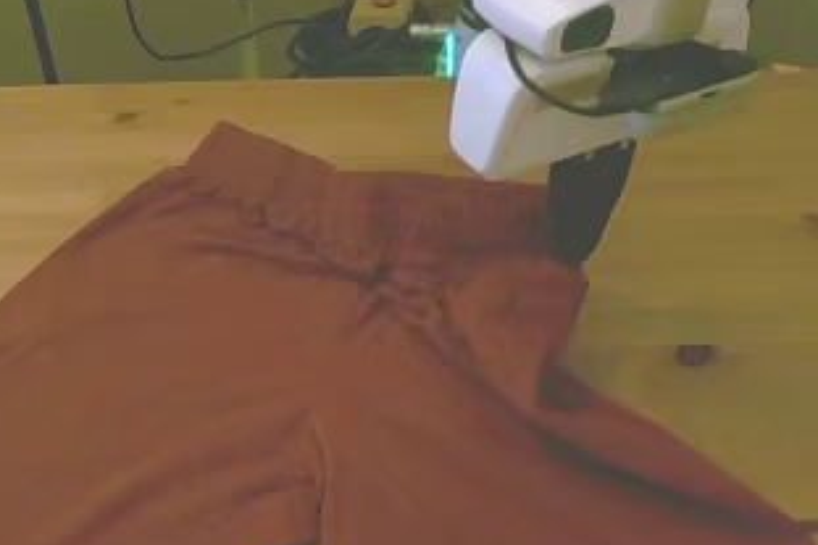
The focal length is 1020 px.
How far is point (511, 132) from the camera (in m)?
0.54
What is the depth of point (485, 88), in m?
0.54
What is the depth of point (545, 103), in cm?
55.0
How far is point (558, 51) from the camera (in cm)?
50.9
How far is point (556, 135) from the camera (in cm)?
56.5
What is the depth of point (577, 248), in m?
0.65
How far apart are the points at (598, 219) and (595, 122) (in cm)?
8.9
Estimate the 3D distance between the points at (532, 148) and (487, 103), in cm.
4.2
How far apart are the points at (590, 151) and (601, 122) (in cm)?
2.7
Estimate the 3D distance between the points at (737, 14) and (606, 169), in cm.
11.8
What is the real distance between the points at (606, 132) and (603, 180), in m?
0.05
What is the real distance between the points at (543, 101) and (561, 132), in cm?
2.8
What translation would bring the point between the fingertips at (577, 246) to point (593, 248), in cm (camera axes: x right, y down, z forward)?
0.8, 0.1, -0.9
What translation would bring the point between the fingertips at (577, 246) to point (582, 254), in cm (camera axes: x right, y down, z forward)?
0.1, 0.4, -1.2
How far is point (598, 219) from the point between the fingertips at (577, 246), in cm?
3.0
